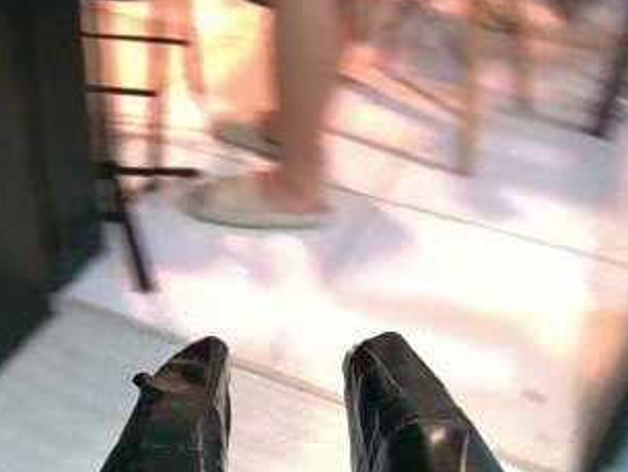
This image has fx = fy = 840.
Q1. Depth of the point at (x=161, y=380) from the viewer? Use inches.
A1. 3.7

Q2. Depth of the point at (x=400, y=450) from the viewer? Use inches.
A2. 3.0

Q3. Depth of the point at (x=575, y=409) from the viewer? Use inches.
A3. 46.0

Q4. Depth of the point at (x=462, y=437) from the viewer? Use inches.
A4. 3.1

